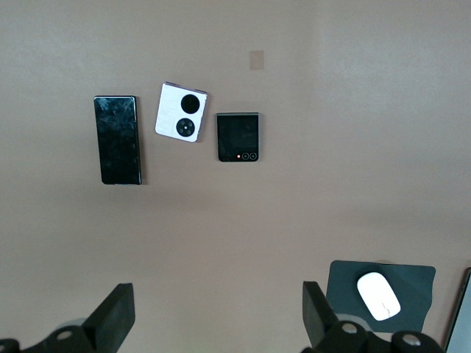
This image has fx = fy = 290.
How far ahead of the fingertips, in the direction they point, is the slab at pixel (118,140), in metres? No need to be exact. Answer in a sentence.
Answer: The gripper's remaining advance to be level with the slab at pixel (118,140) is 0.35 metres.
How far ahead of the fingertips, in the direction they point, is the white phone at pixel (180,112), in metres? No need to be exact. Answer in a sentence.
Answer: The gripper's remaining advance to be level with the white phone at pixel (180,112) is 0.33 metres.
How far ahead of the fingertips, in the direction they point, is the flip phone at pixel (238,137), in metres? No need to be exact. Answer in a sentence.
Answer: The gripper's remaining advance to be level with the flip phone at pixel (238,137) is 0.34 metres.
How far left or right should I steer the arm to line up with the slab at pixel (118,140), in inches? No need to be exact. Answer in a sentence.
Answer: Lining my fingers up with the slab at pixel (118,140) takes a sideways move of 8 inches left.
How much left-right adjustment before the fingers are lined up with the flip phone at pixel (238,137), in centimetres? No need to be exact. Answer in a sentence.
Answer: The left-right offset of the flip phone at pixel (238,137) with respect to the end effector is 1 centimetre right.
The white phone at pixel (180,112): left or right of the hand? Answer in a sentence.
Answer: The white phone at pixel (180,112) lies to the gripper's left.
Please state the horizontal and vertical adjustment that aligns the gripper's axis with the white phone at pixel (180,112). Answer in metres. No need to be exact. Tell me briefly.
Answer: Move the gripper 0.09 metres left and 0.15 metres up.
